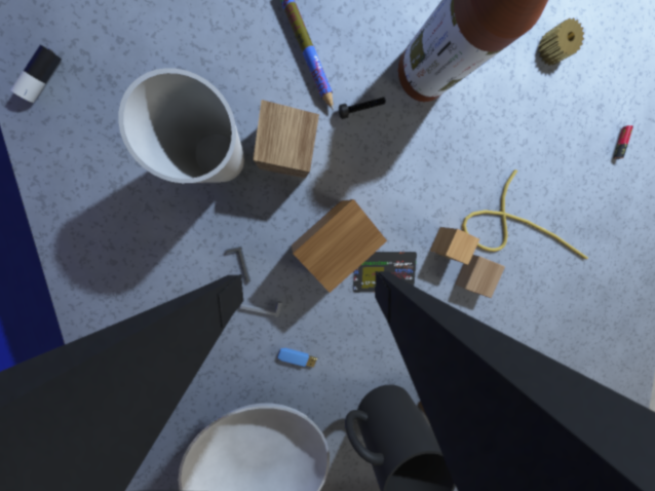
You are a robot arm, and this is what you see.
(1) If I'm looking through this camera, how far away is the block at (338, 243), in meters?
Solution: 0.242
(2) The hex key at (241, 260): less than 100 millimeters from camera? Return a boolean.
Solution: false
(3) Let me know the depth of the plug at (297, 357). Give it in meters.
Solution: 0.310
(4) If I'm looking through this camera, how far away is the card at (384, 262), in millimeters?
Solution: 317
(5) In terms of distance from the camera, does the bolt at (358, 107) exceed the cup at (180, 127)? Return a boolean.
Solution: true
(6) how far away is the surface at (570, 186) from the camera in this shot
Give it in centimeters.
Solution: 34.8
